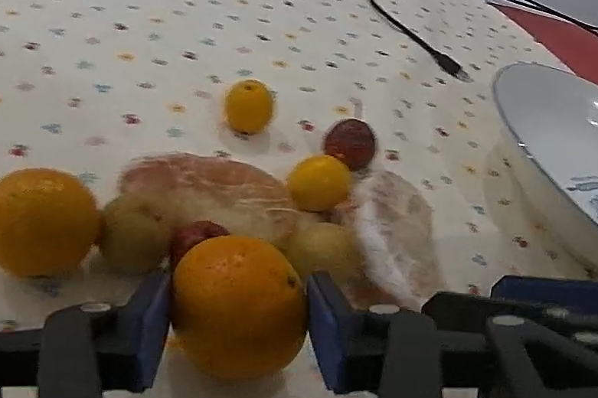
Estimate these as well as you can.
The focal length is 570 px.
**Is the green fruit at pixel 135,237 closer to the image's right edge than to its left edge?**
No

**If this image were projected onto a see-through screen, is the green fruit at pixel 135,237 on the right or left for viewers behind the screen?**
Right

